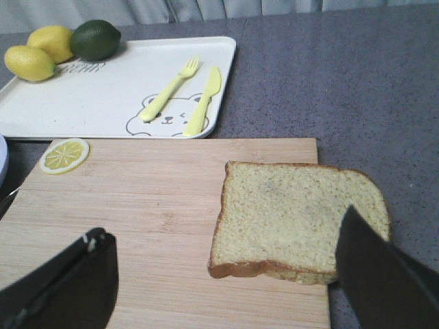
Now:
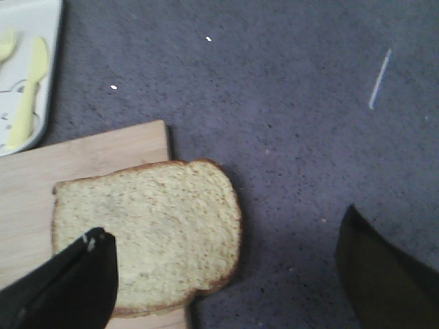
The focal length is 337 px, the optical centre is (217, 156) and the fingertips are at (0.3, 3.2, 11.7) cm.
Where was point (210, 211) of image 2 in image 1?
[361, 211]
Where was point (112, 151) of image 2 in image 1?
[270, 153]
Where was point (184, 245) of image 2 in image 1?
[336, 231]
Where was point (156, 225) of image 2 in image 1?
[310, 209]
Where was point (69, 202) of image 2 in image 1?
[237, 176]
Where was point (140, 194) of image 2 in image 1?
[297, 183]
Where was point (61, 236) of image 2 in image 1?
[229, 198]
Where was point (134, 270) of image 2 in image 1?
[288, 237]
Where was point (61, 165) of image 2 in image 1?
[227, 154]
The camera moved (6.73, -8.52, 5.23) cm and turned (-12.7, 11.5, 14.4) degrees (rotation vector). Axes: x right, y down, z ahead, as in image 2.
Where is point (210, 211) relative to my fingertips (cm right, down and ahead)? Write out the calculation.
In image 1: (361, 211)
Lens distortion: small
With the camera's turn undone = (361, 211) rotated by (12.7, -11.5, -14.4) degrees = (286, 108)
Disparity in y = 108 - 211 = -103 px
Pixels from centre = 108 - 156 = -48 px
Depth = (focal length * move down - pixels from centre * move ahead) / disparity = (337 * (-8.52) - (-48) * 5.23) / (-103) = (-2871.24 - (-251.04)) / (-103) = -2620.2 / (-103) = 25.4 cm
Right of the camera = (x - centre x) * depth / focal length = (210 - 217) * 25.4 / 337 = -0.5 cm
Down from the camera = (y - centre y) * depth / focal length = (211 - 156) * 25.4 / 337 = 4.1 cm
Offset = (right, down, depth) - fingertips = (-0.5, 4.1, 25.4) - (0.3, 3.2, 11.7) = (-0.8, 0.9, 13.7) cm
Between the fingers? no
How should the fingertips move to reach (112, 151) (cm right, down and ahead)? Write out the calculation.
In image 1: (270, 153)
Lens distortion: small
With the camera's turn undone = (270, 153) rotated by (12.7, -11.5, -14.4) degrees = (191, 73)
Disparity in x = 191 - 112 = 79 px
Pixels from centre = 191 - 217 = -26 px
Depth = (focal length * move right - pixels from centre * move ahead) / disparity = (337 * 6.73 - (-26) * 5.23) / 79 = (2268.01 - (-135.98)) / 79 = 2403.99 / 79 = 30.4 cm
Right of the camera = (x - centre x) * depth / focal length = (112 - 217) * 30.4 / 337 = -9.5 cm
Down from the camera = (y - centre y) * depth / focal length = (151 - 156) * 30.4 / 337 = -0.5 cm
Offset = (right, down, depth) - fingertips = (-9.5, -0.5, 30.4) - (0.3, 3.2, 11.7) = (-9.8, -3.7, 18.7) cm
Between the fingers? no
